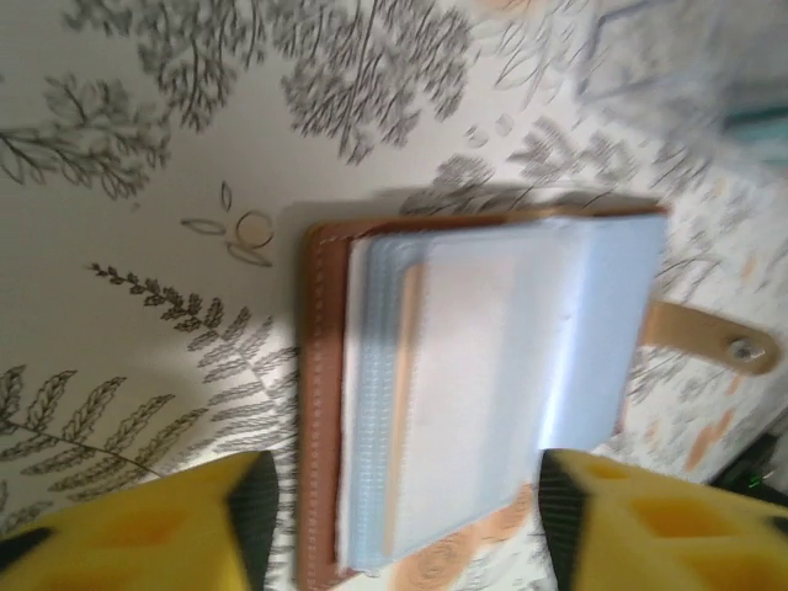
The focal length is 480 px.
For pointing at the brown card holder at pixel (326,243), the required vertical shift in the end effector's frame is up.
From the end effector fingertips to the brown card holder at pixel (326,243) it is 48 mm.
